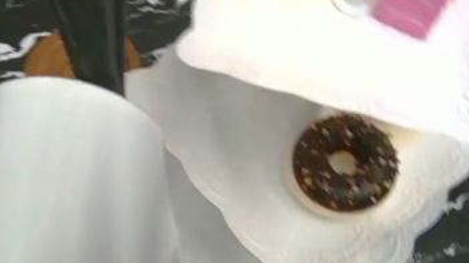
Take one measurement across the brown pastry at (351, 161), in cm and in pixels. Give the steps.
Actual size ≈ 6.6 cm
Edges: (291, 171), (396, 154)
Apparent size = √((396 − 291)² + (171 − 154)²) = 106 px
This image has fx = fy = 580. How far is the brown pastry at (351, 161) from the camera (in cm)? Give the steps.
Depth = focal length × actual size / apparent size = 580 × 6.6 / 106 = 36.1 cm
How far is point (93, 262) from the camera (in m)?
0.100
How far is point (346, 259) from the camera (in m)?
0.363
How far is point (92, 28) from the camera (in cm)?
13.4
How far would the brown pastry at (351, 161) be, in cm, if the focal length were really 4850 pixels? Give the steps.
Depth = focal length × actual size / apparent size = 4850 × 6.6 / 106 = 302.0 cm
